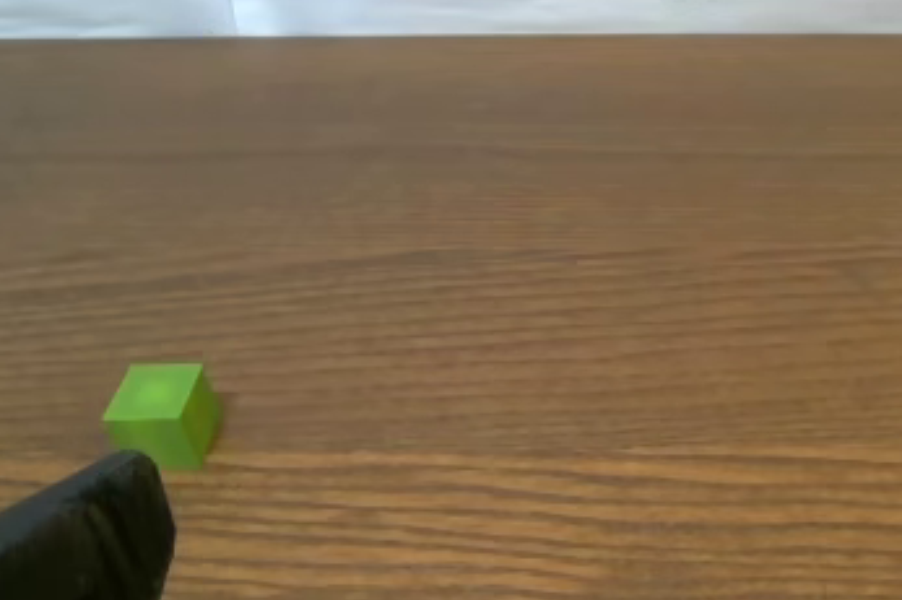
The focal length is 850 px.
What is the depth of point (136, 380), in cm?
30.3
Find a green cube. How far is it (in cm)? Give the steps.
Location: (165, 414)
Opposite edges: (162, 364), (162, 468)
Apparent size = 468 - 364 = 104 px
Actual size ≈ 3.6 cm
Depth = focal length × actual size / apparent size = 850 × 3.6 / 104 = 29.4 cm
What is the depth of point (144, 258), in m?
0.40
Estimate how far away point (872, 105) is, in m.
0.52
